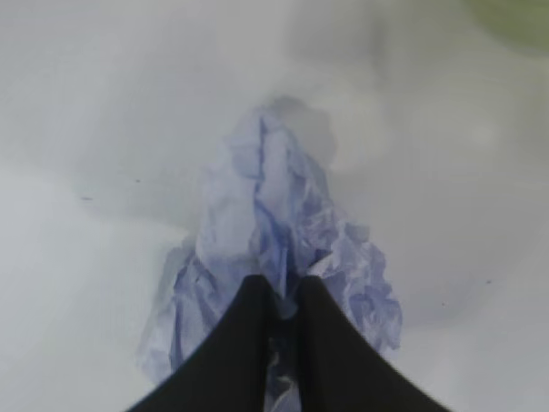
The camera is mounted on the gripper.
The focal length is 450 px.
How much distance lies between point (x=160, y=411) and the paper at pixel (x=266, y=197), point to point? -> approximately 6.9 centimeters
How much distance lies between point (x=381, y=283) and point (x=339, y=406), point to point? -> approximately 9.1 centimeters
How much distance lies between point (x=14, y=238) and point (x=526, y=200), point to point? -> approximately 17.3 centimeters
